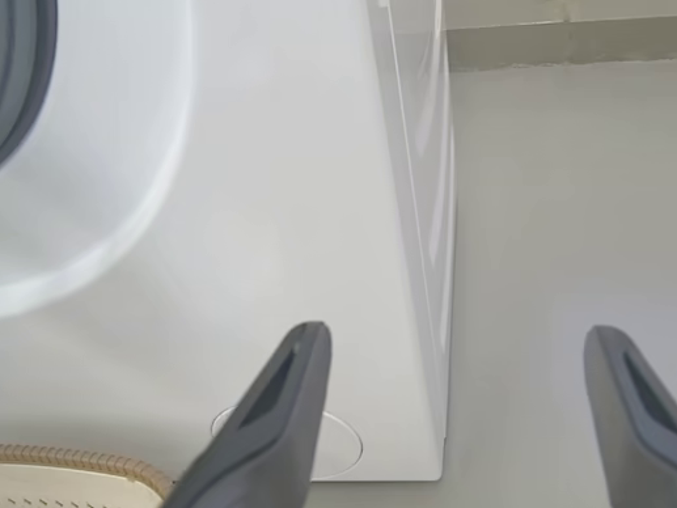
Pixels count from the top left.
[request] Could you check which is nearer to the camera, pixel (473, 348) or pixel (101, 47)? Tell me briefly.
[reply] Pixel (101, 47) is nearer the lens.
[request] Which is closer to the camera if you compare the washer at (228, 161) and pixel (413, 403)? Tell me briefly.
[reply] The washer at (228, 161) is closer.
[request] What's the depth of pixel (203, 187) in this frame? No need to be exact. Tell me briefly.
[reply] Maybe 32 centimeters.
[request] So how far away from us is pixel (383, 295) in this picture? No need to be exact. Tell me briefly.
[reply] It's 36 centimeters away.
